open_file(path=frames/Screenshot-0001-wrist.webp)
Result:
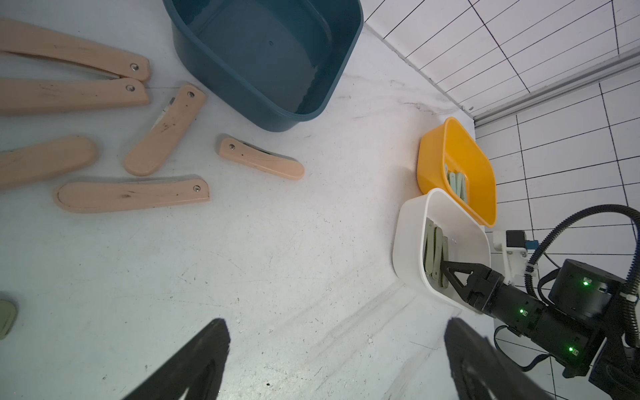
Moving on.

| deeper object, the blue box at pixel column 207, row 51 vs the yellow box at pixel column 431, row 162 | the yellow box |
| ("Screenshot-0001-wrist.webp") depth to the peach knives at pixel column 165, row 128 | 20.4 cm |
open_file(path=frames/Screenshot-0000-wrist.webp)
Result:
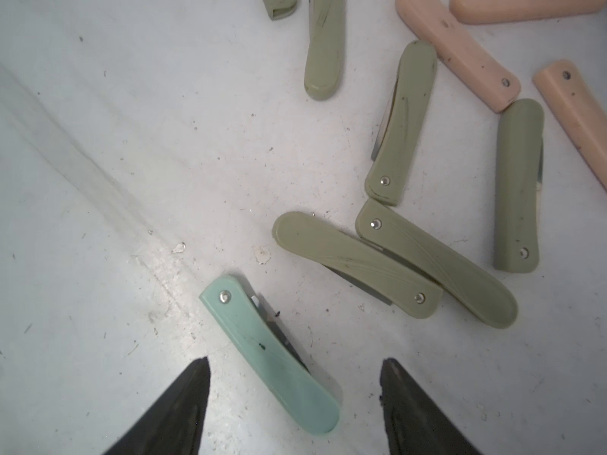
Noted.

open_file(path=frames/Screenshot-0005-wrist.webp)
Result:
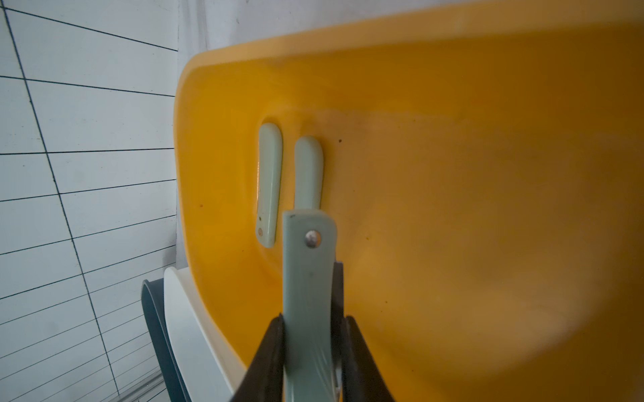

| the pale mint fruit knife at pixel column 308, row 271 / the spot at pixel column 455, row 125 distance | 8.3 cm |
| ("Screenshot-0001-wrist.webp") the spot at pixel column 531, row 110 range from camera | 64.2 cm |
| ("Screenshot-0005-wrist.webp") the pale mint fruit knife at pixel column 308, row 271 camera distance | 8.4 cm |
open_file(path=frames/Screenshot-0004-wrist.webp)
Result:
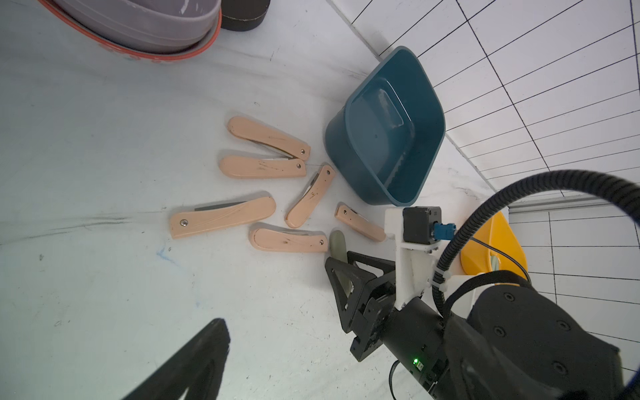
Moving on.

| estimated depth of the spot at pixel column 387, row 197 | 28.9 cm |
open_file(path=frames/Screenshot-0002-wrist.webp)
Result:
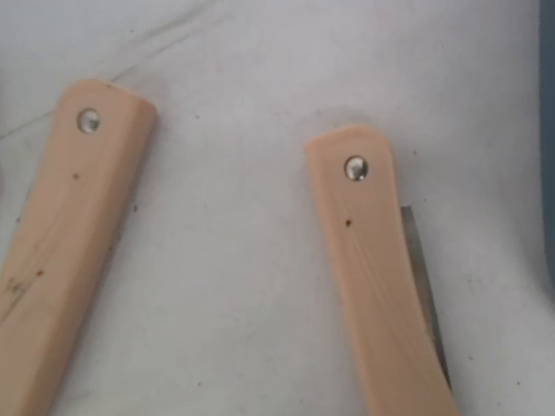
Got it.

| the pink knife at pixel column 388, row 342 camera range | 9.6 cm |
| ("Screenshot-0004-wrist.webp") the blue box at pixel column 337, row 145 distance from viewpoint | 28.6 cm |
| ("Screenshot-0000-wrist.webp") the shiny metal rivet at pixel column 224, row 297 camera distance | 14.0 cm |
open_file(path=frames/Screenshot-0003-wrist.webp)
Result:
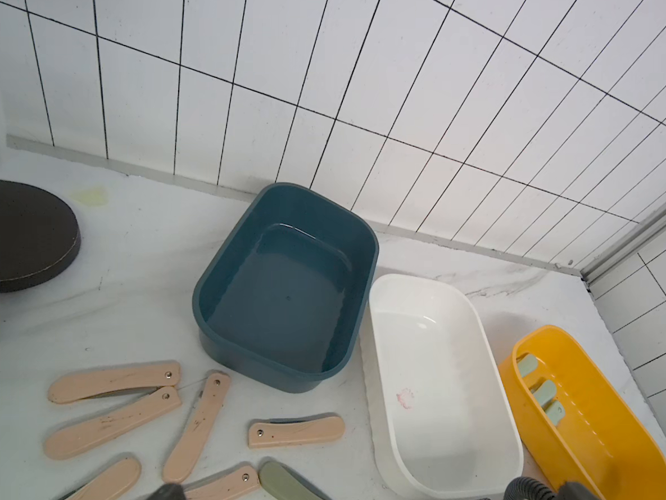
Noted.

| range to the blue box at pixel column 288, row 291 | 47.6 cm |
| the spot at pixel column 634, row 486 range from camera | 45.0 cm |
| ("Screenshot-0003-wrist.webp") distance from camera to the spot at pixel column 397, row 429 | 41.5 cm |
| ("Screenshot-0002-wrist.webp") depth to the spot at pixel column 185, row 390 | 11.2 cm |
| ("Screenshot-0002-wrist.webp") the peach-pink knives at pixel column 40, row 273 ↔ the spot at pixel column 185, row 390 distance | 4.2 cm |
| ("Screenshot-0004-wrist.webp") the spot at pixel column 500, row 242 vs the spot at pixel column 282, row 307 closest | the spot at pixel column 282, row 307 |
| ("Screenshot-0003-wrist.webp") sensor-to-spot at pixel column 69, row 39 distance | 43.9 cm |
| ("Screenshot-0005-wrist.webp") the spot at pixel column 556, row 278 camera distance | 8.3 cm |
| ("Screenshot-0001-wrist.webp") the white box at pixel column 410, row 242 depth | 35.0 cm |
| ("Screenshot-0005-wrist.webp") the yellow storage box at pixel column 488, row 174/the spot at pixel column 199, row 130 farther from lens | the spot at pixel column 199, row 130 |
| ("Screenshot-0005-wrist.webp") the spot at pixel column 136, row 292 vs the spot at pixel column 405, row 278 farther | the spot at pixel column 136, row 292 |
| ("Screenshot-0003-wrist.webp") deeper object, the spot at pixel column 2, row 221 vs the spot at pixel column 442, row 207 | the spot at pixel column 442, row 207 |
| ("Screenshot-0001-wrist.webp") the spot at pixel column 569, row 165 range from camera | 56.8 cm |
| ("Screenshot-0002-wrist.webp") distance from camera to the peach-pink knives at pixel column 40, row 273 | 11.2 cm |
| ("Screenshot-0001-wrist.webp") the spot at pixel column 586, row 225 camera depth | 53.4 cm |
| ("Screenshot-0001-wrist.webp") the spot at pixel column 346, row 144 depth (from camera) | 35.3 cm |
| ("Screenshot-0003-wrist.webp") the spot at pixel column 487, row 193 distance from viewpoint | 63.5 cm |
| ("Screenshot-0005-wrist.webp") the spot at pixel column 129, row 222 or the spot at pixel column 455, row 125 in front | the spot at pixel column 455, row 125 |
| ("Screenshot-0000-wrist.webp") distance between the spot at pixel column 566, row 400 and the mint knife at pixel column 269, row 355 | 16.9 cm |
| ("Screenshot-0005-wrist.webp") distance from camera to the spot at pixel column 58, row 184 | 29.5 cm |
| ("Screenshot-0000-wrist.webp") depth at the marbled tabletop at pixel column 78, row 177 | 15.2 cm |
